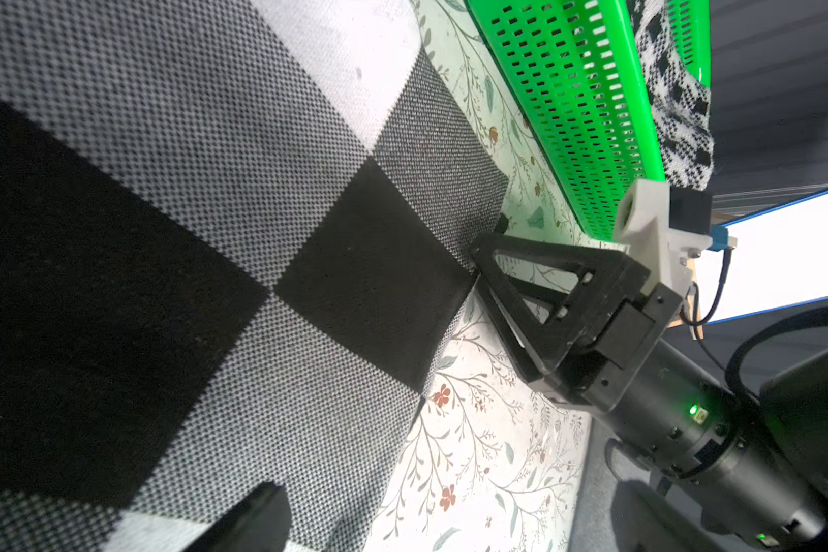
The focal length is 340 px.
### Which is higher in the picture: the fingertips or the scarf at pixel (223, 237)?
the scarf at pixel (223, 237)

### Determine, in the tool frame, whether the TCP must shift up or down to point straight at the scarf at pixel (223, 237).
up

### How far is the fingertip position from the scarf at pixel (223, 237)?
about 10.7 centimetres

